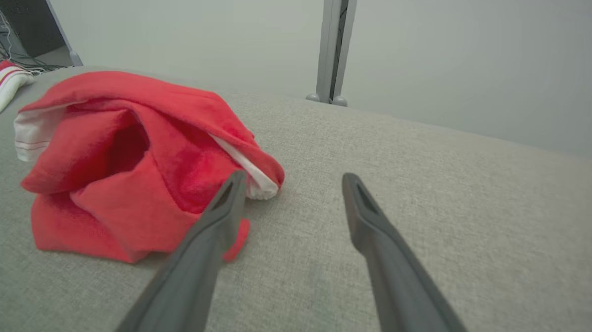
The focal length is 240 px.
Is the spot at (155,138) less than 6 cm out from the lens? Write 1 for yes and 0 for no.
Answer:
0
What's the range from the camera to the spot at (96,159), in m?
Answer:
0.137 m
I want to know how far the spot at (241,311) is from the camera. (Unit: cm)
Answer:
13.0 cm
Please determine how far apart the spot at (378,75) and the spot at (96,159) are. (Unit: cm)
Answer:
57.1 cm
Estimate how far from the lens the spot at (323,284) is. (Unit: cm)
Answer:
14.2 cm
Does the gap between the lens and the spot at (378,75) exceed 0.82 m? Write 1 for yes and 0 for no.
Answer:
0
